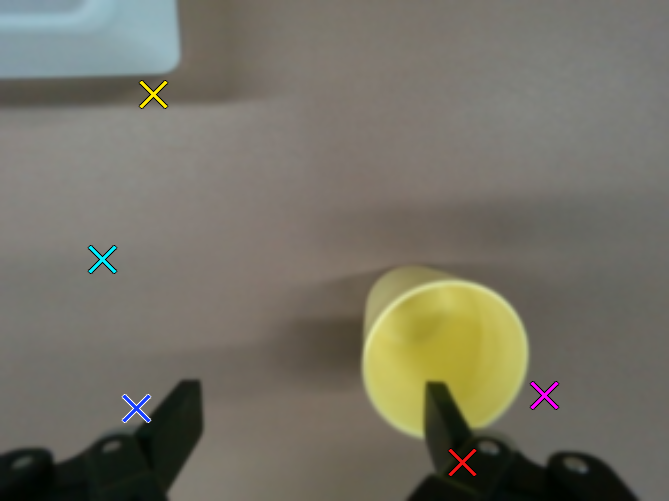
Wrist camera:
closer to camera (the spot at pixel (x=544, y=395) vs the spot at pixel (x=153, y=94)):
spot at pixel (x=153, y=94)
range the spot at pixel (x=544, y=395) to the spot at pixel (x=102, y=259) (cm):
30.8
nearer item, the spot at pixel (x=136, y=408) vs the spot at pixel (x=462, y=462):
spot at pixel (x=462, y=462)
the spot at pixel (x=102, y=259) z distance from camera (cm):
25.5
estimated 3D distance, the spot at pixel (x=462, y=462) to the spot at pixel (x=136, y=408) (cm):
24.8
